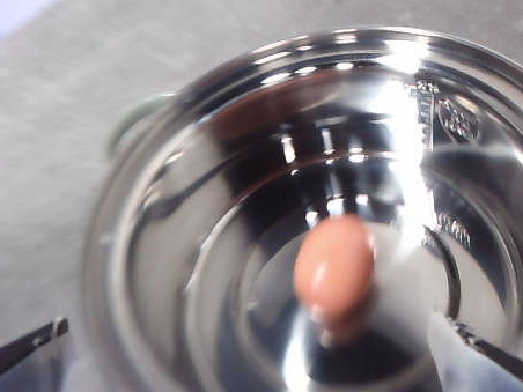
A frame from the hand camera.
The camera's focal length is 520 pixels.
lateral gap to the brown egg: 1.6 inches right
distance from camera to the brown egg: 10.8 inches
